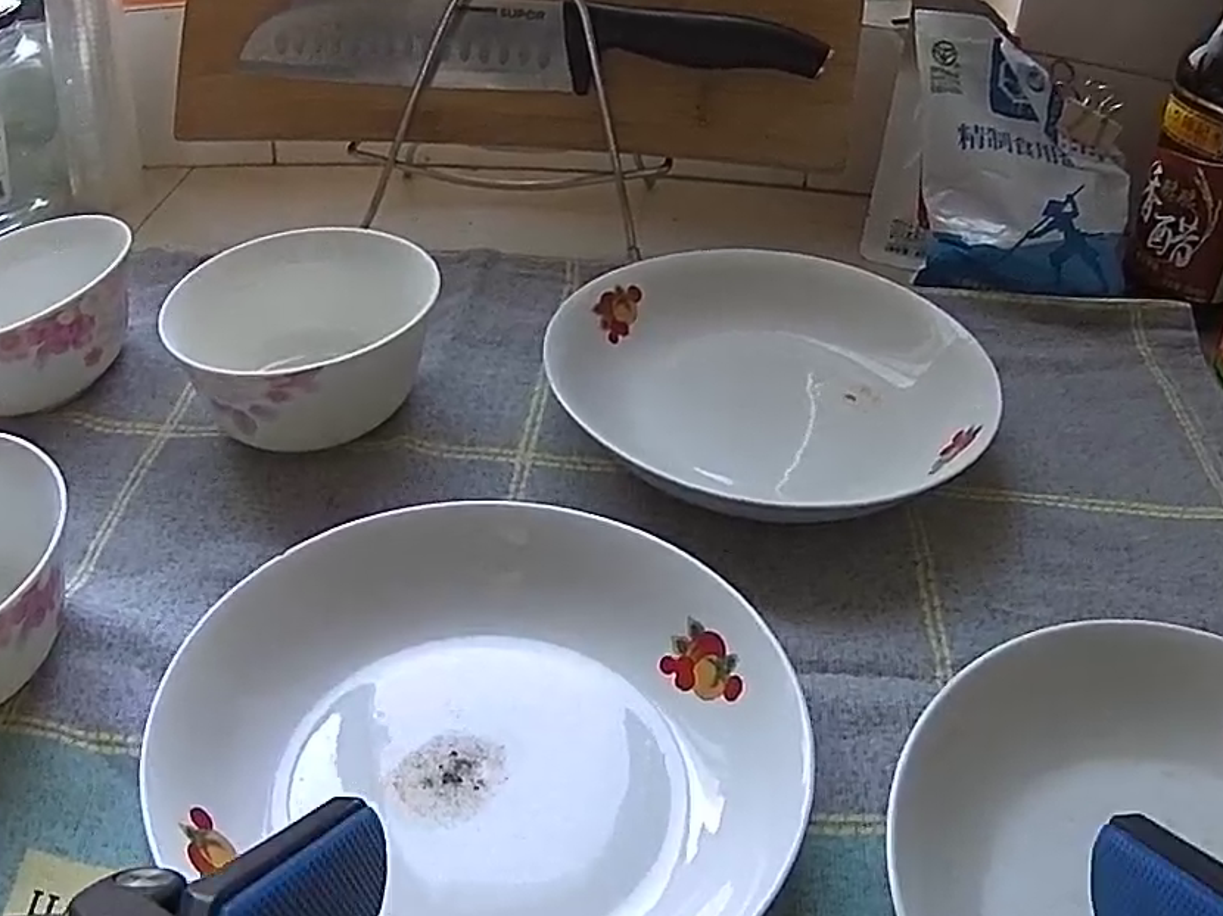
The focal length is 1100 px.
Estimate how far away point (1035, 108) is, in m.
0.535
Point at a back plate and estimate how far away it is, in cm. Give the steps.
Pixel: (774, 386)
Edge pixels: (543, 366), (1003, 406)
Apparent span = √((1003 - 543)² + (406 - 366)²) = 462 px
True span ≈ 17.9 cm
Distance from the camera = focal length · true span / apparent span = 1100 · 17.9 / 462 = 42.6 cm
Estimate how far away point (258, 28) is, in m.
0.478
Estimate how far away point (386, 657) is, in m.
0.325
